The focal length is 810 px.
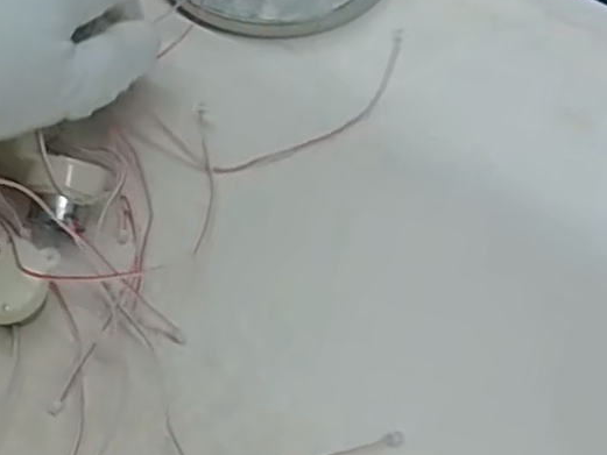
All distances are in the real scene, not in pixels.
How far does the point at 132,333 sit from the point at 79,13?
12.6cm

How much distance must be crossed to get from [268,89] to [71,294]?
130 mm

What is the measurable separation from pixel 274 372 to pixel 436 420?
61mm

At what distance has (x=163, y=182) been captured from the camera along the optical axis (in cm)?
33.8

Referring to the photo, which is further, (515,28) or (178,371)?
(515,28)

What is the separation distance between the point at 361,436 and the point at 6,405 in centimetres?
13.2

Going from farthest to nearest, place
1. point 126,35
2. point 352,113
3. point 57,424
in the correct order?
1. point 352,113
2. point 126,35
3. point 57,424

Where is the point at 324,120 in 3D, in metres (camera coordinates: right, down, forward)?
(0.009, -0.048, 0.362)

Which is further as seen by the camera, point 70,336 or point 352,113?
point 352,113

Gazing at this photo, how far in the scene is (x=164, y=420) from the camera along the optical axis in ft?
0.965

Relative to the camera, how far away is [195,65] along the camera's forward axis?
367 mm

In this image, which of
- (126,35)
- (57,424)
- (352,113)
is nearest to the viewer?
(57,424)

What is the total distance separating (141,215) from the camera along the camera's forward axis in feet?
1.085

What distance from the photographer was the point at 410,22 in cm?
39.0

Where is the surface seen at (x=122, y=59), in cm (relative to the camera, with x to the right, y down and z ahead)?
(-7.2, -6.7, 31.6)

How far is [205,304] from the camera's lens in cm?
31.9

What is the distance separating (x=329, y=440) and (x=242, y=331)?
52mm

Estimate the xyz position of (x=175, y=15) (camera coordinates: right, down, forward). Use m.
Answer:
(-0.061, -0.102, 0.380)

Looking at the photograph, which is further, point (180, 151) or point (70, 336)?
point (180, 151)

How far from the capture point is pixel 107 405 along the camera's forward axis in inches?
11.58

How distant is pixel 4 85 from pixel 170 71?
0.116 m

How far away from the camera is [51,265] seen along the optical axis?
29.6 centimetres

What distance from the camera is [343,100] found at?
14.46 inches
